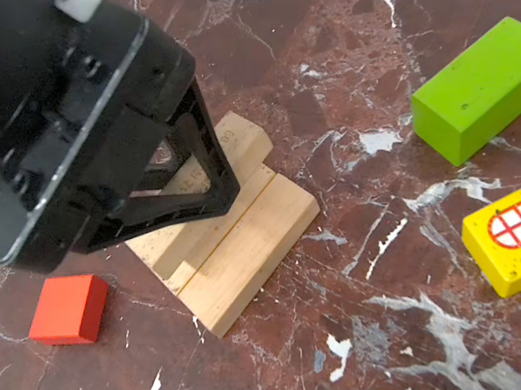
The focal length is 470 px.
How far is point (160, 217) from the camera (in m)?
0.171
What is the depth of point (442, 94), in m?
0.214
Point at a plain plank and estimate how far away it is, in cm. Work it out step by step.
Position in the image: (253, 248)
Opposite edges: (198, 318), (302, 189)
Apparent size = √((302 - 198)² + (318 - 189)²) = 166 px
True size ≈ 7.4 cm
Distance from the camera = focal length × true size / apparent size = 470 × 7.4 / 166 = 21.0 cm
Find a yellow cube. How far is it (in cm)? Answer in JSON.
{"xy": [519, 245], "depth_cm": 17.9}
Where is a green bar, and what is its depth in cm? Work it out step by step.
Position in the image: (496, 79)
Opposite edges: (459, 55), (514, 119)
Apparent size = √((514 - 459)² + (119 - 55)²) = 84 px
True size ≈ 3.8 cm
Distance from the camera = focal length × true size / apparent size = 470 × 3.8 / 84 = 21.3 cm
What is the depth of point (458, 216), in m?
0.213
